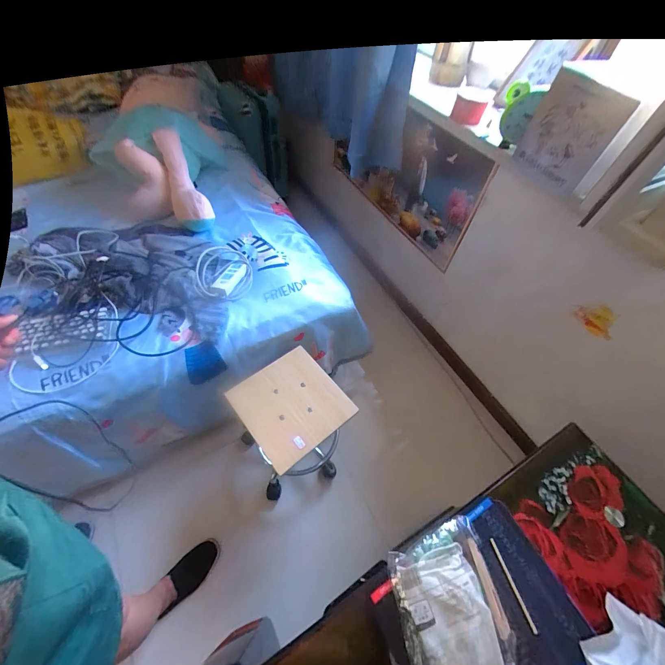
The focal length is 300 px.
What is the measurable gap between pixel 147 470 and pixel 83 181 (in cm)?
111.8

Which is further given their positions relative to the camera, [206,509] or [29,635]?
[206,509]

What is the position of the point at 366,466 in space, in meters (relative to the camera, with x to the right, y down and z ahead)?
(0.247, 0.964, 2.187)

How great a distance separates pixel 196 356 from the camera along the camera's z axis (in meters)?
0.90

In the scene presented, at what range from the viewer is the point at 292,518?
42.94 inches

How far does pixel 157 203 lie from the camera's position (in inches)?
44.60

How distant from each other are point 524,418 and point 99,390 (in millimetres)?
1515

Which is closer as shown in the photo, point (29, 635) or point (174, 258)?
point (29, 635)

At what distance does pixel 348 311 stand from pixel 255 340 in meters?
0.33

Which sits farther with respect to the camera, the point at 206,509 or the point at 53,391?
the point at 206,509

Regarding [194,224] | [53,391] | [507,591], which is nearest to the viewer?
[507,591]

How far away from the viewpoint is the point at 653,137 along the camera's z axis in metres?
0.50

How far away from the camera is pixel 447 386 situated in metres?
1.69

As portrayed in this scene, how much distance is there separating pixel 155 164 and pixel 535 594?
149.0cm

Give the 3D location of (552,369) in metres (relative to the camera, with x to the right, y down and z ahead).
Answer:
(0.812, 0.137, 1.123)

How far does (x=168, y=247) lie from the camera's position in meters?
1.04

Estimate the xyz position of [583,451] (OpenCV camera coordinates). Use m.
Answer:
(0.465, 0.221, 0.563)

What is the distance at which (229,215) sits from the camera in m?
1.23

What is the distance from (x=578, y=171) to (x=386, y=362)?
137.3 cm

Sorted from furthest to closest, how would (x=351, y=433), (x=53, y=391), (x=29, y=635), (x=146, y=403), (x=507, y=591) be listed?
(x=351, y=433)
(x=146, y=403)
(x=53, y=391)
(x=507, y=591)
(x=29, y=635)

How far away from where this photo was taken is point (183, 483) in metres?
1.11

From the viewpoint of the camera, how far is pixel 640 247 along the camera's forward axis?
68.0 cm

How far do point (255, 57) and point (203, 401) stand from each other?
2.00 metres
